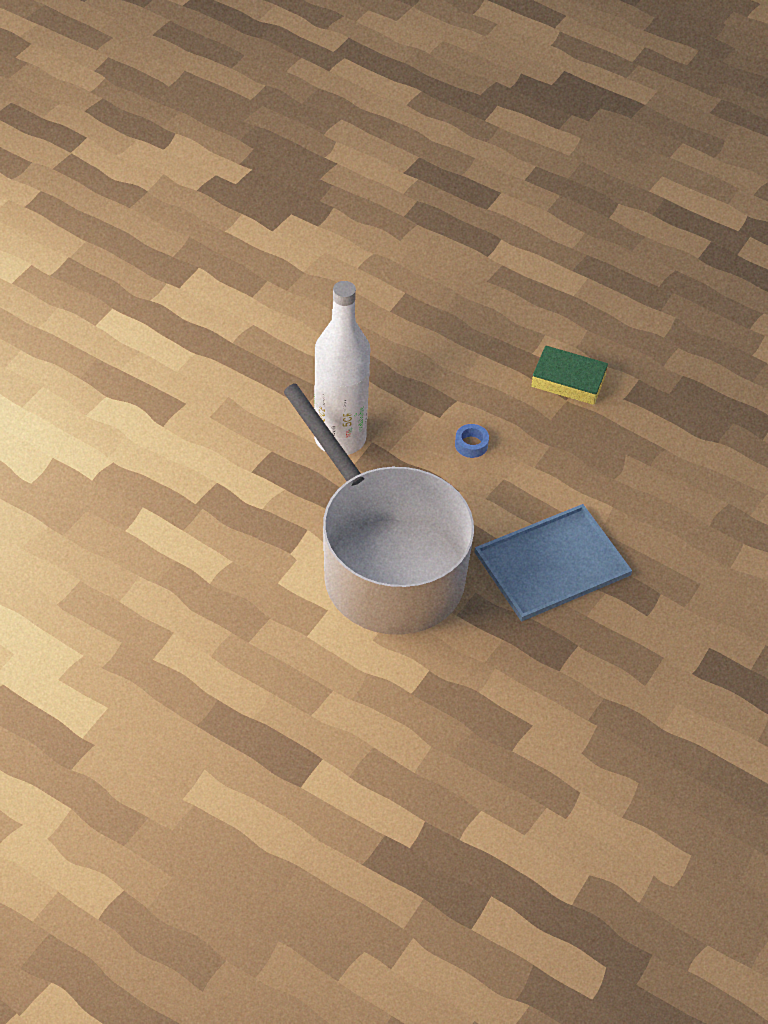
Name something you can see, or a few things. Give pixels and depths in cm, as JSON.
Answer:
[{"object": "sponge", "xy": [569, 375], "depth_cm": 266.2}]

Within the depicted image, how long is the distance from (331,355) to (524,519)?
363 mm

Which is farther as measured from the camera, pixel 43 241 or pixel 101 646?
pixel 43 241

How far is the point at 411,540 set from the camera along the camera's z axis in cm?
249.6

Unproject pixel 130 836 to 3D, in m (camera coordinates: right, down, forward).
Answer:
(-0.312, 0.399, 2.206)

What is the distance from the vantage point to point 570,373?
2665mm

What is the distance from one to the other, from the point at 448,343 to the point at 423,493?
36.1cm

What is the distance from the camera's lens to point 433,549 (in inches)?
97.94

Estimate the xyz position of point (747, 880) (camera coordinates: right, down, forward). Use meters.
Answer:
(0.446, 0.452, 2.201)

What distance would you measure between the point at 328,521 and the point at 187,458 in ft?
0.929

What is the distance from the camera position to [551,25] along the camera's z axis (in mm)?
3221

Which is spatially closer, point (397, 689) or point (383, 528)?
point (397, 689)

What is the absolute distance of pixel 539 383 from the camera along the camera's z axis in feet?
8.765

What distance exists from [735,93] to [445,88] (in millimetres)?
507

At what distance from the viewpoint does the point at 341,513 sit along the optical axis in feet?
8.027

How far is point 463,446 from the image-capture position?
2.584 m

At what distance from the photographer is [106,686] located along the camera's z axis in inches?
91.98

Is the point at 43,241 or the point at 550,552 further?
the point at 43,241
